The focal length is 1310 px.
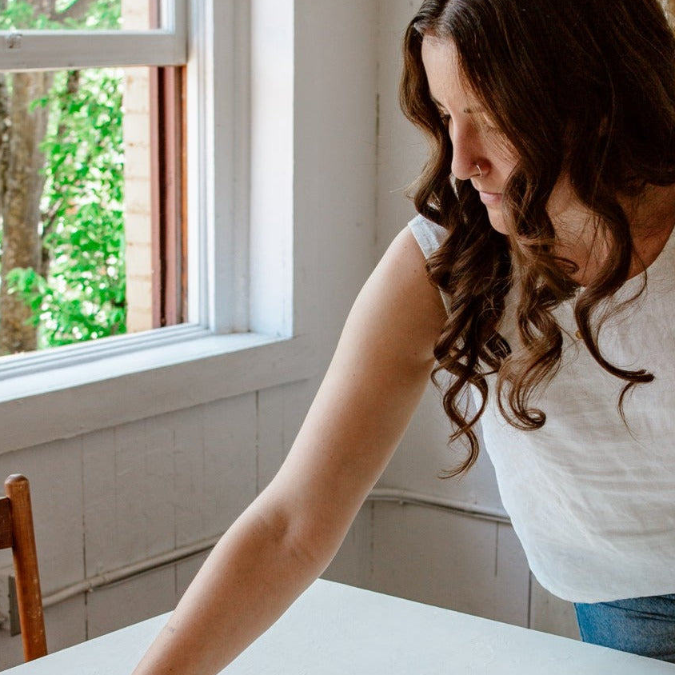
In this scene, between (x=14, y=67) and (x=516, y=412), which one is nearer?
(x=516, y=412)

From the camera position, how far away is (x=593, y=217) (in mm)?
1327

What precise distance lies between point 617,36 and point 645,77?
49mm

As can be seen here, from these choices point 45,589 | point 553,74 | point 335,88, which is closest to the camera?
point 553,74

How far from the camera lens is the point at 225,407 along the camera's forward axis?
273 centimetres

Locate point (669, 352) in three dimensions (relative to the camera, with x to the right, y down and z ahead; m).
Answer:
(0.34, 0.02, 1.35)

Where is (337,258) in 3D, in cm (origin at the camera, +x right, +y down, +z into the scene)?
(0, -18, 296)

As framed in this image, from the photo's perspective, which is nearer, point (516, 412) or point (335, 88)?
point (516, 412)

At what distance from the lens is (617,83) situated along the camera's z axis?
1238mm

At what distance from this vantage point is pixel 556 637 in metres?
1.60

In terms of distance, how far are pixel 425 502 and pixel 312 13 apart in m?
1.14

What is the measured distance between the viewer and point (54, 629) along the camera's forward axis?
7.98ft

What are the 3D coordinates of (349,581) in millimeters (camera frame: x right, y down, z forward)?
(28, 591, 3169)

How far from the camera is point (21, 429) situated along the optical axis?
7.49ft

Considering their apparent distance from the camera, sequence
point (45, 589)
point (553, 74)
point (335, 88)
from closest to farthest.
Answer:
point (553, 74) → point (45, 589) → point (335, 88)

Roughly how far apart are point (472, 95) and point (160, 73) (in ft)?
5.30

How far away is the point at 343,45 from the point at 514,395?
1.68m

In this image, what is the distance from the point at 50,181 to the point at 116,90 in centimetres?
25

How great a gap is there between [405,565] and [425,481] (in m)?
0.22

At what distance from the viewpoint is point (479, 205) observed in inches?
54.9

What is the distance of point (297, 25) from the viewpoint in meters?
2.74

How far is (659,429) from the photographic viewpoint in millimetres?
1384

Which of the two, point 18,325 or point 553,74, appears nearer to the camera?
point 553,74
